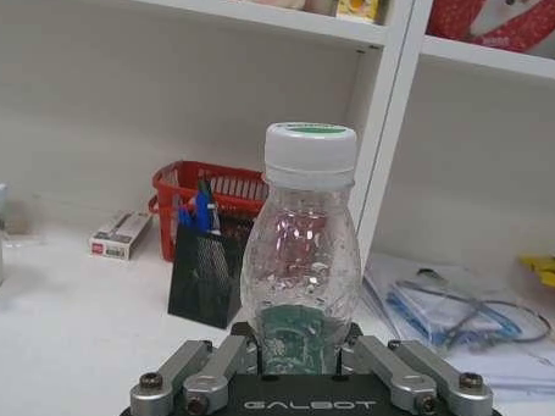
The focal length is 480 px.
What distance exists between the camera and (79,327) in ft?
1.58

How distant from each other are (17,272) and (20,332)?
0.425ft

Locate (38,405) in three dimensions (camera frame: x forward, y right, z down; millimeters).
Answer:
(371, -191, 158)

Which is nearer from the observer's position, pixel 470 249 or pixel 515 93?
pixel 515 93

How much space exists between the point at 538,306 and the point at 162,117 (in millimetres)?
672

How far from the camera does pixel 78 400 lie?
38.5 centimetres

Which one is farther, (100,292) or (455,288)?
(455,288)

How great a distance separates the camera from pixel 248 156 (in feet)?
2.58

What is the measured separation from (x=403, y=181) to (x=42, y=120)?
603mm

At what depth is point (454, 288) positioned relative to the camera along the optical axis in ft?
2.18

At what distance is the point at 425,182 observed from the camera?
781 mm

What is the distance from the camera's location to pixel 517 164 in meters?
0.77

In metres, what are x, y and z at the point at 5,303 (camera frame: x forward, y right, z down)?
(0.499, -0.290, 0.102)

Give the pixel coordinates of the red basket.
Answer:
(192,203)

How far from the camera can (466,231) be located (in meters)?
0.80

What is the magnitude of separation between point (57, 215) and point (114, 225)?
12.4 cm

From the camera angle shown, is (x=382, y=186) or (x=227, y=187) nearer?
(x=382, y=186)

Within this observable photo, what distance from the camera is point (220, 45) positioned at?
73.9 centimetres
